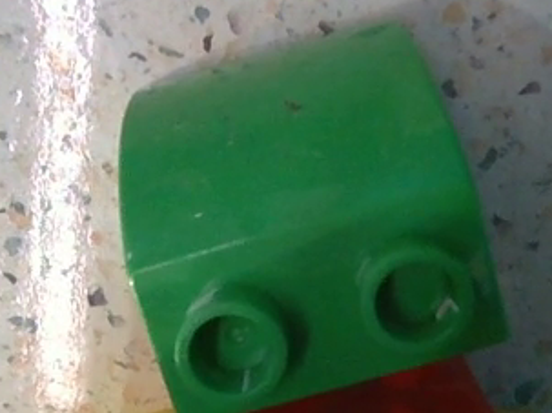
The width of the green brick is 3.1 centimeters.
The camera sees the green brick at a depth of 6.2 centimeters.
